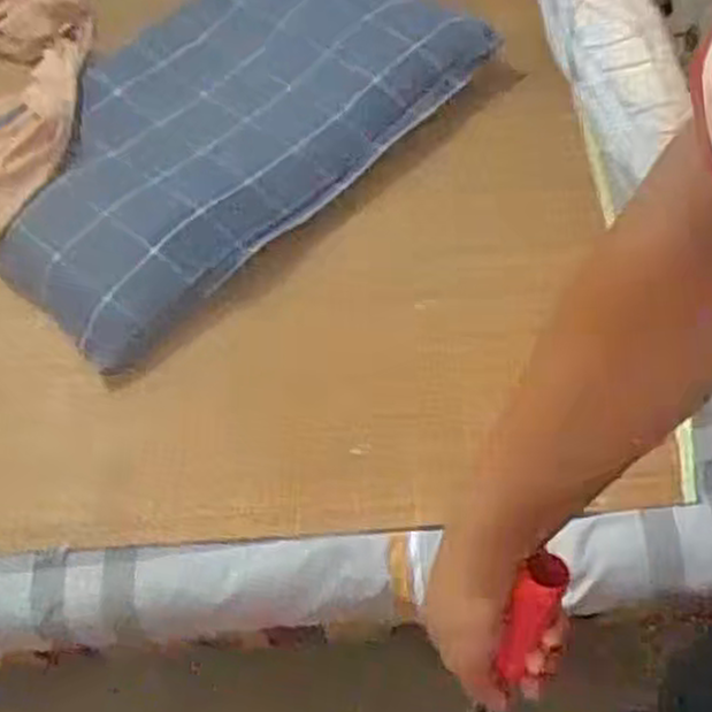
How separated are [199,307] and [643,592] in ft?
1.831

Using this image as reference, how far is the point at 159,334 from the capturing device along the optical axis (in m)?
0.996

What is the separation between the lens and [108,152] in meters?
1.070

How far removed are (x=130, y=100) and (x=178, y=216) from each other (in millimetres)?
208

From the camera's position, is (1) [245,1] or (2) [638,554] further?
(1) [245,1]

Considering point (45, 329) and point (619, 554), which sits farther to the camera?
point (45, 329)

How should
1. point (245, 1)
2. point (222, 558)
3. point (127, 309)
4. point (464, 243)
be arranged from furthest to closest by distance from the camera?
point (245, 1), point (464, 243), point (127, 309), point (222, 558)

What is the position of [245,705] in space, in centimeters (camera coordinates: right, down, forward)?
(-14.6, 46.2, 116.6)

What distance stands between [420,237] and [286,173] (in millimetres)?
183

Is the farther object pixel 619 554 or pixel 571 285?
pixel 571 285

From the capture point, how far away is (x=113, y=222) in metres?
1.001

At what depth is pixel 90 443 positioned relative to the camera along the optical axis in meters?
0.982

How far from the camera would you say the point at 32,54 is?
1.227 metres

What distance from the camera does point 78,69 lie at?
1.151m

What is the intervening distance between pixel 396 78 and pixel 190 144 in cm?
27.8

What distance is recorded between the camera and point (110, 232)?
3.284 feet

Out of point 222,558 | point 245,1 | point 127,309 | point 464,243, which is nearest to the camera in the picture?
point 222,558

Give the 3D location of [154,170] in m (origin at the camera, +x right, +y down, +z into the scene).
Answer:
(-0.242, -0.223, 1.050)

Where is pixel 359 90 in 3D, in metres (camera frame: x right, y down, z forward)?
(0.004, -0.339, 1.122)

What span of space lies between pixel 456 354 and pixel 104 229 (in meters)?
0.431

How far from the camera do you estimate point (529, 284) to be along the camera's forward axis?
1087 millimetres

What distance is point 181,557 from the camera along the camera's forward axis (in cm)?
86.1

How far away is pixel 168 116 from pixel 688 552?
30.65 inches
